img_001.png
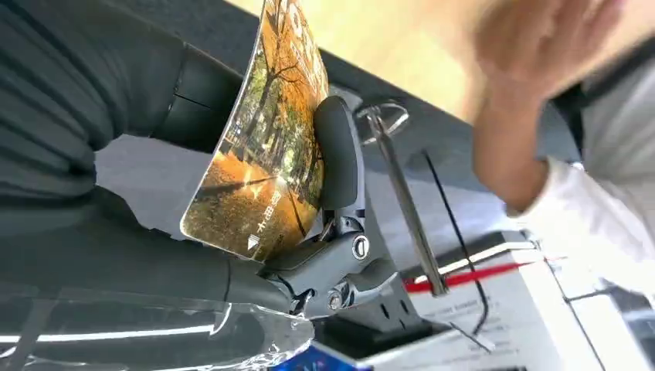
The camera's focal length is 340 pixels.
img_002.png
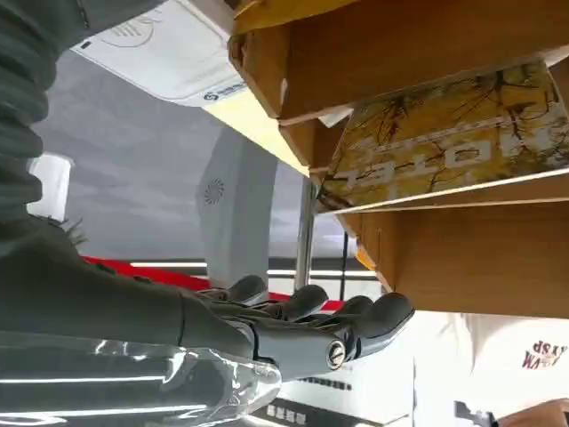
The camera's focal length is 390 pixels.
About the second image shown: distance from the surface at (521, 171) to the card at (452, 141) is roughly 2 centimeters
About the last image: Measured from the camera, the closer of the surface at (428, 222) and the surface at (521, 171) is the surface at (521, 171).
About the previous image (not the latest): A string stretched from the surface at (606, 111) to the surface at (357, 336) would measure 73 centimeters.
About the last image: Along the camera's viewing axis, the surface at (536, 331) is 76 centimeters out.
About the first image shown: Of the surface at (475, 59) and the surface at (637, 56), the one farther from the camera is the surface at (637, 56).
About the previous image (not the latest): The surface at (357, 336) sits 86 centimeters from the camera.
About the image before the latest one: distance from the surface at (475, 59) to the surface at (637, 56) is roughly 33 centimeters
